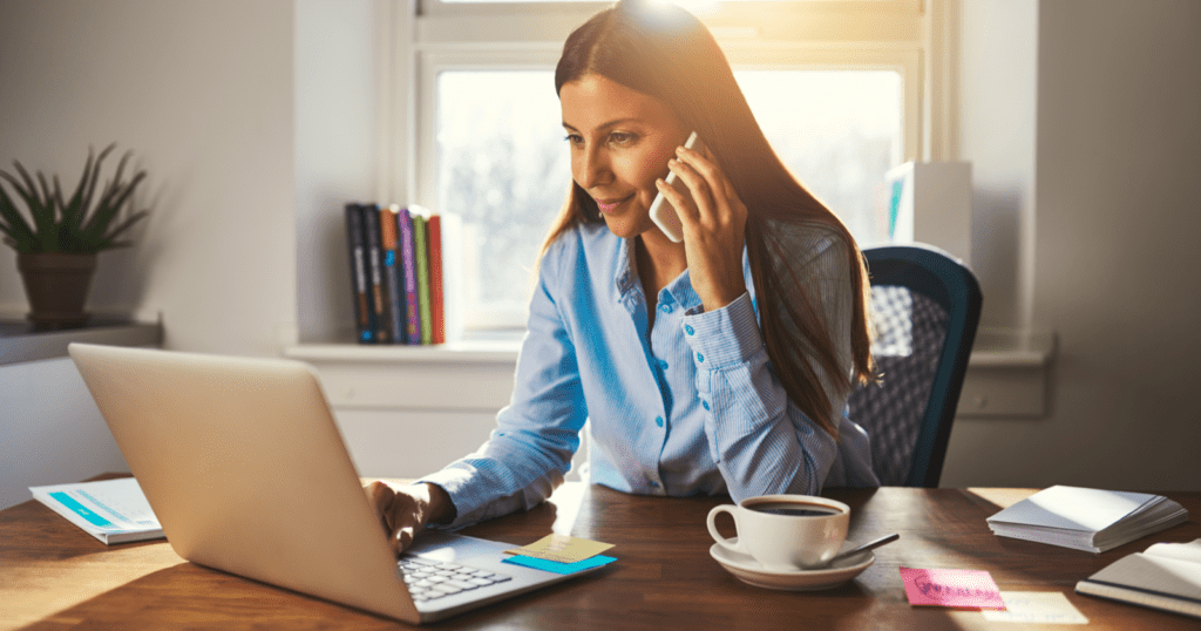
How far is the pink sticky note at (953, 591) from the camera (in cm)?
68.9
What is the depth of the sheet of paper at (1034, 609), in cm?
65.0
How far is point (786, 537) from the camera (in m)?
0.69
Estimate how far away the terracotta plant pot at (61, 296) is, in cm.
186.2
